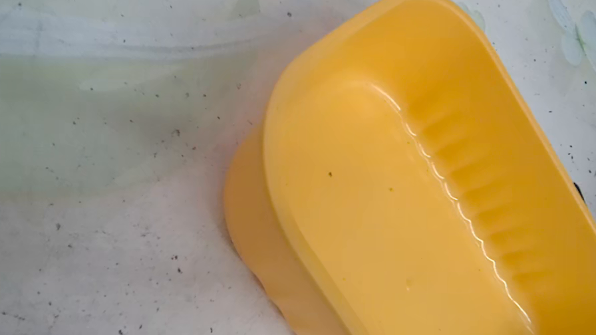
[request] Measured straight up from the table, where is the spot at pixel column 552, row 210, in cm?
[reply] 4.9 cm.
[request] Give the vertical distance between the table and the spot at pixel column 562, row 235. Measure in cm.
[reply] 4.7 cm.
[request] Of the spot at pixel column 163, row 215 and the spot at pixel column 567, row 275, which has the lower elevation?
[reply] The spot at pixel column 163, row 215.
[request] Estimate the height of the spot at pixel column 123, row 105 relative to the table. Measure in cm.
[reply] 0.0 cm.
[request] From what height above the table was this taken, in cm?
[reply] 18.5 cm.
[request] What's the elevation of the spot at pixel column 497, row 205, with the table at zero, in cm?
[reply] 2.3 cm.
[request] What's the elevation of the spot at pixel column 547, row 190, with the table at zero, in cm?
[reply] 5.2 cm.
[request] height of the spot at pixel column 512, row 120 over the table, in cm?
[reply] 5.6 cm.
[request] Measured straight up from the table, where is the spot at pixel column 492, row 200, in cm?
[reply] 2.2 cm.
